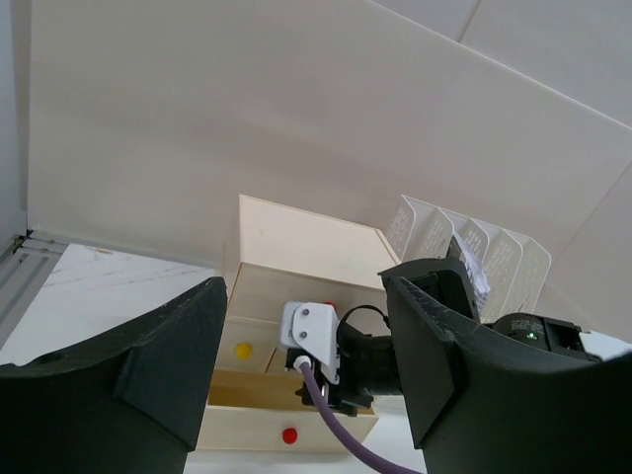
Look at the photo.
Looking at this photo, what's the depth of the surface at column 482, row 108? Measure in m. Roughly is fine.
0.74 metres
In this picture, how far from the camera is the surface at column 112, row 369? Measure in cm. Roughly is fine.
7 centimetres
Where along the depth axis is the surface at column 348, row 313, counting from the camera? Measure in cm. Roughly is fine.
46 centimetres
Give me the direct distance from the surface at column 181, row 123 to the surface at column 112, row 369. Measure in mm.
657 millimetres
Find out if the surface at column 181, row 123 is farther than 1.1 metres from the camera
no
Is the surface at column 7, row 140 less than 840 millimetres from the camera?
yes
